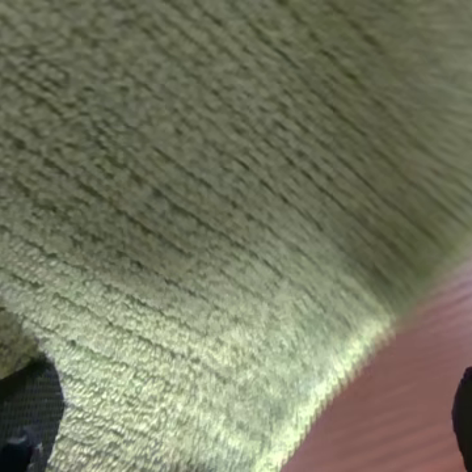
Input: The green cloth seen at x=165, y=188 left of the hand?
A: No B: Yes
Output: B
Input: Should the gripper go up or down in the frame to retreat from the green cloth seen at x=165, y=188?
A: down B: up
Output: A
